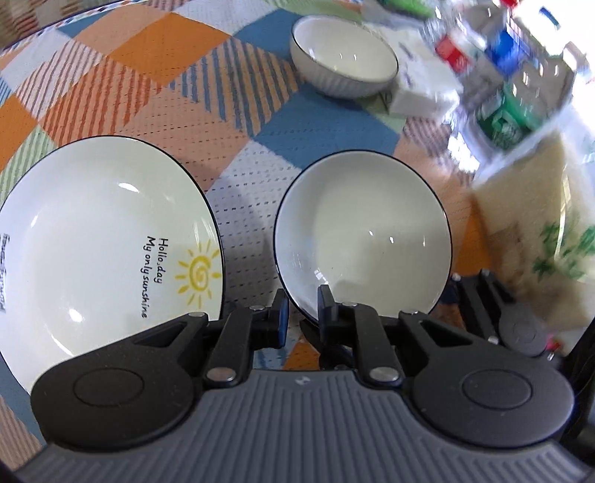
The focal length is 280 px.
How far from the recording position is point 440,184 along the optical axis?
28.4 cm

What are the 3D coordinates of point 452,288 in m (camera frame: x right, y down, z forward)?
(0.106, 0.041, 0.170)

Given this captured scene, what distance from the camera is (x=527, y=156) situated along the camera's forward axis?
8.47 inches

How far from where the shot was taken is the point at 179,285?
168 millimetres

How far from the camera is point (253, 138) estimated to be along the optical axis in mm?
244

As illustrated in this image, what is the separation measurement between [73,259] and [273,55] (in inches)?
11.75

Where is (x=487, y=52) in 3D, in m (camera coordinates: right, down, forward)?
(0.215, -0.205, 0.216)

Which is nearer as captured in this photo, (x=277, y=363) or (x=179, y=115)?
(x=277, y=363)

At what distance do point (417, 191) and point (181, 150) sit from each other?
0.642 feet

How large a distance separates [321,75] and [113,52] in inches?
10.61

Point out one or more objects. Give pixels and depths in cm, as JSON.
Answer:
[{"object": "sunshine plate", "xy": [108, 238], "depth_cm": 16.6}]

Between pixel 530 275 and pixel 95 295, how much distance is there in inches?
14.60

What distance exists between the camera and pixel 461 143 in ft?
1.023

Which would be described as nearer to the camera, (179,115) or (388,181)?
(388,181)

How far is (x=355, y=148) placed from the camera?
0.883 ft

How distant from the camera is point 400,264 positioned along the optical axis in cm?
18.6

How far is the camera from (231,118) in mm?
246
